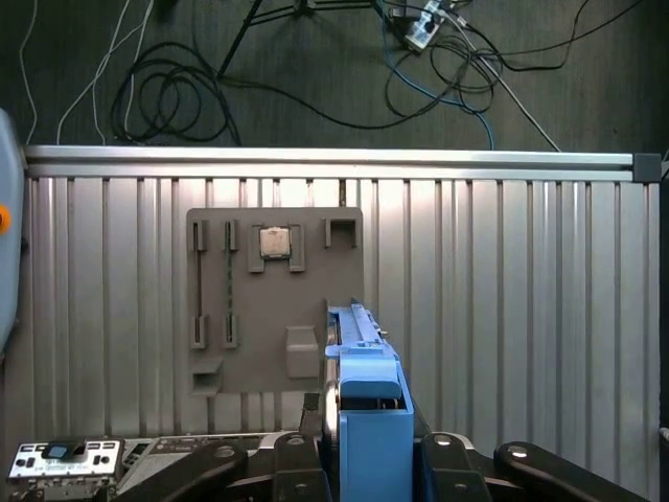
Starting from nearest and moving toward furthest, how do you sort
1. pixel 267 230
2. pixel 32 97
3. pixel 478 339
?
pixel 267 230
pixel 478 339
pixel 32 97

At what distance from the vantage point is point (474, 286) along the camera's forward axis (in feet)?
1.701

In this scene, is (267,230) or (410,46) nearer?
(267,230)

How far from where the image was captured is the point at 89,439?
1.200 feet

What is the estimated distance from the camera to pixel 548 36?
1.417 m

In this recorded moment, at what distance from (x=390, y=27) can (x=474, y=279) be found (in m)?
1.167

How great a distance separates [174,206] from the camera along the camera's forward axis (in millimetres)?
490

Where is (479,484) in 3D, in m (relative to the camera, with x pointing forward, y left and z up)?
(0.088, -0.031, -0.049)

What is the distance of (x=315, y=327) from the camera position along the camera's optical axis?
1.613ft

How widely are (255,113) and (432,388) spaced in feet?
3.615

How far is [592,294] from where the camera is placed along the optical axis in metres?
0.531

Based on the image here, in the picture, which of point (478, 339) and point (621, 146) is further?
point (621, 146)

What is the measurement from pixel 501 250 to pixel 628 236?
0.175m

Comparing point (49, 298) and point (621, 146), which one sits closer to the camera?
point (49, 298)

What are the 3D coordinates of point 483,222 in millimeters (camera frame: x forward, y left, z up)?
(520, -188, 43)

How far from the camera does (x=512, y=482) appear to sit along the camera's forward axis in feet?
0.339

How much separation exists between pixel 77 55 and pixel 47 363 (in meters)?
1.219

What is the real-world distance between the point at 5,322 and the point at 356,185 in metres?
0.420

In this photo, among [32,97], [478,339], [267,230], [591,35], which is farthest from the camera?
[591,35]

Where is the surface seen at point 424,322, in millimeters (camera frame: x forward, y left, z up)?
(513, -112, -82)

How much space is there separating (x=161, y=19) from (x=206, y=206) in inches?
45.53

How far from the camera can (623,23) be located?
143.6 cm

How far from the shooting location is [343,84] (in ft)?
4.473
